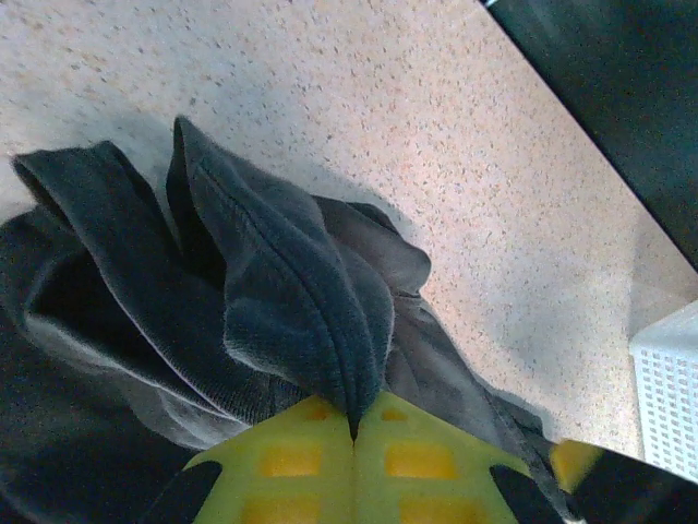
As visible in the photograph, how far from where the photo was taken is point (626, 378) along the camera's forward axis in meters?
0.51

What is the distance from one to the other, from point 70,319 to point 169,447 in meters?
0.09

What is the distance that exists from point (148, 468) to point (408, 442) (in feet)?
0.71

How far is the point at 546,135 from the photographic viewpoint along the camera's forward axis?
1.415ft

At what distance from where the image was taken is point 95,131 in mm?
233

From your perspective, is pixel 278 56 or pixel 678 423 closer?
pixel 278 56

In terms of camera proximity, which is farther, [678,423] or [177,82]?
[678,423]

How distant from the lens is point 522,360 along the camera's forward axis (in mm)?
411

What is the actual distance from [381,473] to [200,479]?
0.03m

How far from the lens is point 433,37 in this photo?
1.168ft

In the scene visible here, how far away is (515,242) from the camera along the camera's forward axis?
15.98 inches

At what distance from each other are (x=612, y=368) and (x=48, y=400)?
54.0 cm

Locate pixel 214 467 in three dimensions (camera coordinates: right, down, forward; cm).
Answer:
(-2.0, 3.0, 6.2)

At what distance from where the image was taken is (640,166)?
0.48 meters

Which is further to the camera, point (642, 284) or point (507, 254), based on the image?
point (642, 284)

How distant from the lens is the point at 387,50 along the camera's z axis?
1.090 feet

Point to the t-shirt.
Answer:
(283, 306)

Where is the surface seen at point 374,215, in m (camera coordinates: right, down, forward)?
(0.019, -0.034, 0.319)
